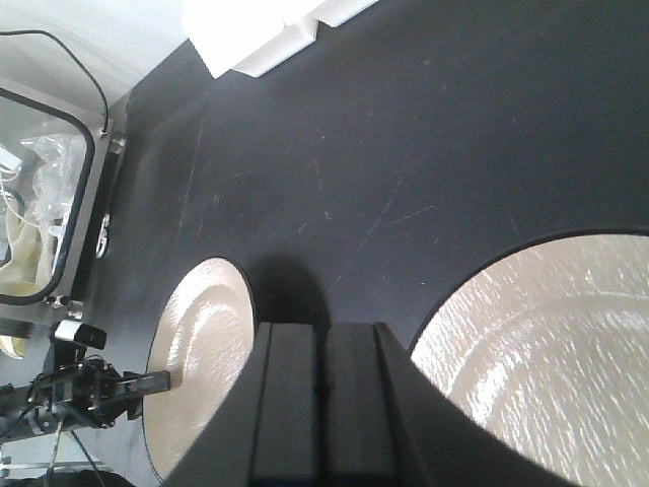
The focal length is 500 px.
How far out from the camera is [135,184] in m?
0.940

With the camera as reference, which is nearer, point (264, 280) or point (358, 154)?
point (358, 154)

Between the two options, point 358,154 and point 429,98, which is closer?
point 429,98

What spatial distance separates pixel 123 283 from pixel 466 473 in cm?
85.7

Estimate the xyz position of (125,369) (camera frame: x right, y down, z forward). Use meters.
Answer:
(-0.289, 0.205, 0.736)

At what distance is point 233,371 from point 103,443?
38.1 cm

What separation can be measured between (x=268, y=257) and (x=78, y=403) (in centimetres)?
24.4

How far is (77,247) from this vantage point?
0.980 meters

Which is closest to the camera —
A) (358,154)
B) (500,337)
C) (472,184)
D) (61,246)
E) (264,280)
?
(500,337)

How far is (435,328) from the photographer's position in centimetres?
29.6

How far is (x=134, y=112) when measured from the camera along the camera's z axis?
1.068 meters

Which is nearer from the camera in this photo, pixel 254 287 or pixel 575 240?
pixel 575 240

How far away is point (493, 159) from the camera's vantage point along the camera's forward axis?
1.158ft

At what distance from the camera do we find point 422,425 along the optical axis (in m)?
0.076

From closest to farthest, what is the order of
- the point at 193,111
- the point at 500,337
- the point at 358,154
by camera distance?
the point at 500,337 → the point at 358,154 → the point at 193,111

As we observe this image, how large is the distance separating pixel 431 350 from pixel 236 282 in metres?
0.232

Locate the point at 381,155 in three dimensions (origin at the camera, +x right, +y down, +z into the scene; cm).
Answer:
(5.1, -6.4, 44.4)

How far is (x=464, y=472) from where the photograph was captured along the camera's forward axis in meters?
0.064

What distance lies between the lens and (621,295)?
231 millimetres

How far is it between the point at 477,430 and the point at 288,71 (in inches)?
23.27

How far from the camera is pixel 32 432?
1.785 ft

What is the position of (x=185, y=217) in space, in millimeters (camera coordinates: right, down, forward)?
(-202, -16, 731)

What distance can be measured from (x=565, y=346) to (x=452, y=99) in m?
0.219
